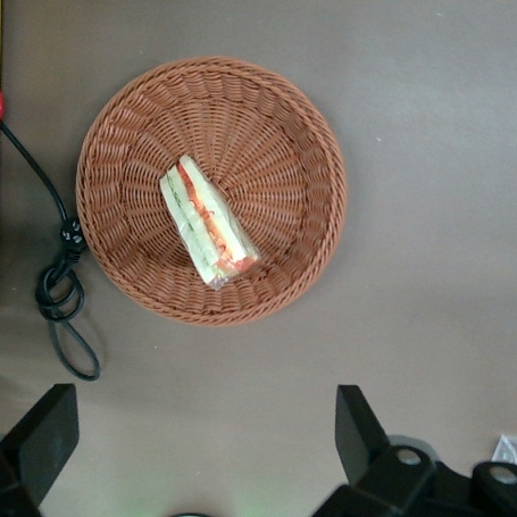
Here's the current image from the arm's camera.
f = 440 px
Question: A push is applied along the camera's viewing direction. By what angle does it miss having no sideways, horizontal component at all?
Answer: Roughly 17 degrees.

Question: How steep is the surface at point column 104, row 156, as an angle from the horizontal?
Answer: Roughly 62 degrees.

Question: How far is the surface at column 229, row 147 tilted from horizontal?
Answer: Roughly 6 degrees.

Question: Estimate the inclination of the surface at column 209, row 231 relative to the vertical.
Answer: Roughly 46 degrees.

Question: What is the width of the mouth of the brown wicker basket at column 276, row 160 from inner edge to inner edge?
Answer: Roughly 272 millimetres.

